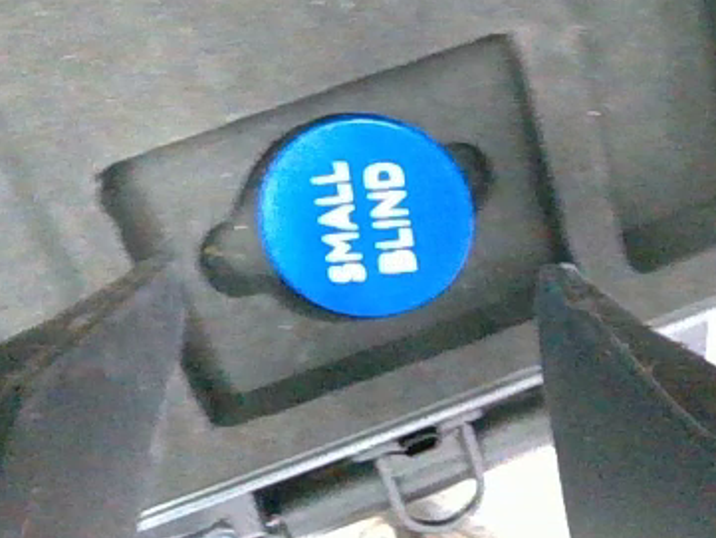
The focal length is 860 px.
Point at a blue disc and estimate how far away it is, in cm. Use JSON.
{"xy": [363, 195], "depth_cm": 19.2}
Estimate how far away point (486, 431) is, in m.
0.25
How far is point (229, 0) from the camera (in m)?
0.17
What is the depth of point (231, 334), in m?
0.20
